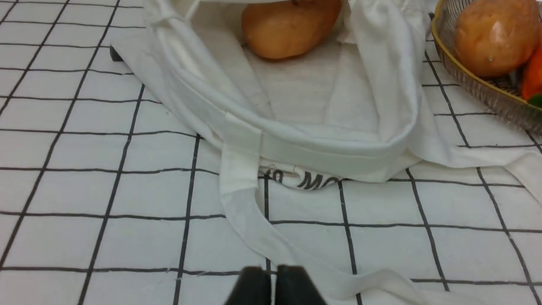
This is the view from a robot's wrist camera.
> Compare the spot at 5,145 with the spot at 100,249: which one is closer to the camera?
the spot at 100,249
> i need the depth for the spot at 323,227
roughly 12.3 in
> Looking at this photo, what's the depth of the spot at 241,175?
roughly 13.0 in
> Tell me how far it is between the spot at 323,227 and the spot at 37,136.
roughly 7.9 in
> How far is the spot at 465,151 away from the spot at 241,175?
roughly 6.0 in
> I want to know how far the spot at 37,136 is from the camera.
roughly 14.2 in
